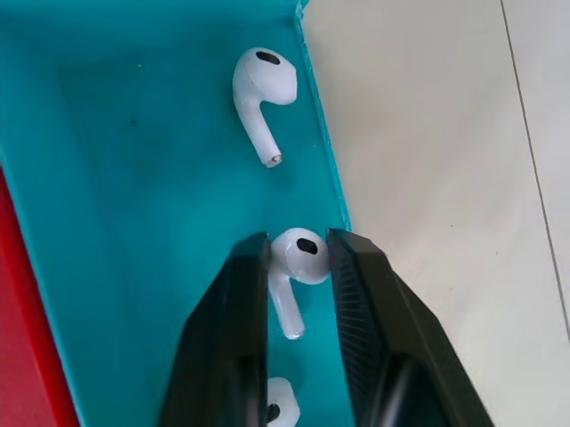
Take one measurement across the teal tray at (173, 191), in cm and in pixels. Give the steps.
True size ≈ 11.0 cm
Edges: (20, 225), (333, 156)
Size in pixels = √((333 - 20)² + (225 - 156)²) = 321 px
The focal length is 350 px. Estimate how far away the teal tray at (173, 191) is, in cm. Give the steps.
Distance from the camera = focal length · true size / size in pixels = 350 · 11.0 / 321 = 12.0 cm
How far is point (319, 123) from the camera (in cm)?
14.5
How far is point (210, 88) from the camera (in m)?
0.133
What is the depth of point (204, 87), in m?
0.133
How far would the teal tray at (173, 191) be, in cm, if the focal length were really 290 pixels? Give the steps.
Distance from the camera = focal length · true size / size in pixels = 290 · 11.0 / 321 = 9.9 cm
